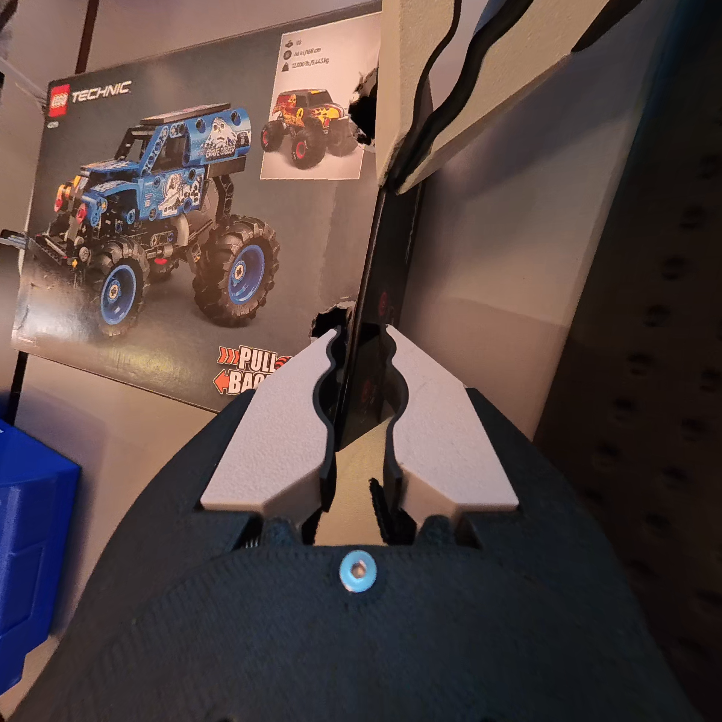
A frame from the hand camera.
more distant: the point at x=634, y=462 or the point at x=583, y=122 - the point at x=583, y=122
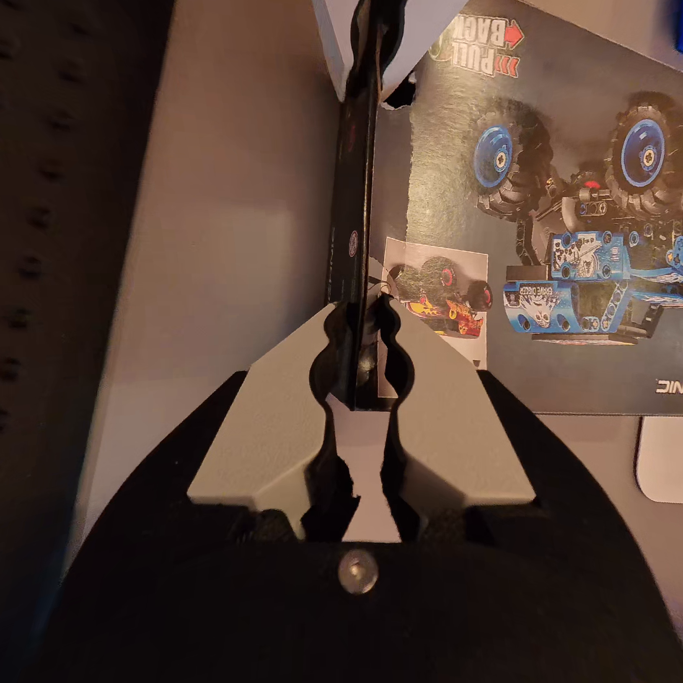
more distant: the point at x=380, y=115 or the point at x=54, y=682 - the point at x=380, y=115
